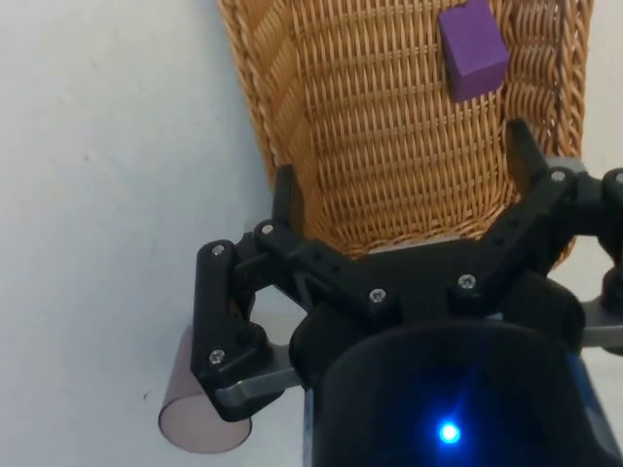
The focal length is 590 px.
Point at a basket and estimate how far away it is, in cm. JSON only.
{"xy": [399, 164], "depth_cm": 41.0}
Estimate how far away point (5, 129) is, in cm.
40.8
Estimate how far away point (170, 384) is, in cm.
45.1
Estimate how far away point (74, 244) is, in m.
0.46
